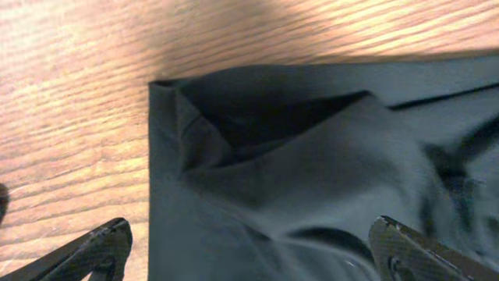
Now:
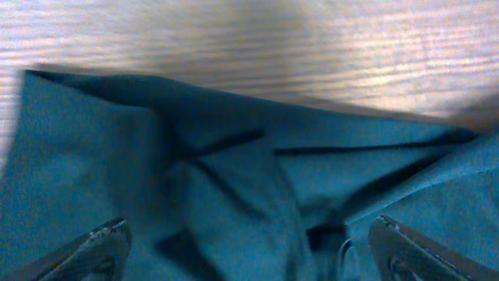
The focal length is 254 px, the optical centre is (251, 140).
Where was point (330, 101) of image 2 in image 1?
[424, 52]
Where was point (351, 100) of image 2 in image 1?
[446, 46]
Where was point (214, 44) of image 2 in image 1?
[299, 20]
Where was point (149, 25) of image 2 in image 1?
[237, 16]
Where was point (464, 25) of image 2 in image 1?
out of view
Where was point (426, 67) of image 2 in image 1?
out of view
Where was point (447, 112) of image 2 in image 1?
out of view
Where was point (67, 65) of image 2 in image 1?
[175, 68]
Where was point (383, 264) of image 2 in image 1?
on the gripper
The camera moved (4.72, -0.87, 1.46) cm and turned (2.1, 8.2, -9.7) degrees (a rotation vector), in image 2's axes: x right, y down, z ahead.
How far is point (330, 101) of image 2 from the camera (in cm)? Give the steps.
Match in image 1: (424, 52)
Lens distortion: small
With the camera's turn undone = (424, 52) rotated by (-2.1, -8.2, 9.7) degrees = (384, 94)
Shift in x = 384 − 330 = 54 px
Pixels from centre = 384 − 251 = 133 px
Depth = (focal length × move right − pixels from centre × move ahead) / shift = (254 × 4.72 − 133 × 1.46) / 54 = (1198.88 − 194.18) / 54 = 1004.7 / 54 = 18.6 cm
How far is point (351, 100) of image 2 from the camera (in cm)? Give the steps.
Match in image 1: (446, 46)
Lens distortion: small
With the camera's turn undone = (446, 46) rotated by (-2.1, -8.2, 9.7) degrees = (403, 92)
Shift in x = 403 − 351 = 52 px
Pixels from centre = 403 − 251 = 152 px
Depth = (focal length × move right − pixels from centre × move ahead) / shift = (254 × 4.72 − 152 × 1.46) / 52 = (1198.88 − 221.92) / 52 = 976.96 / 52 = 18.8 cm
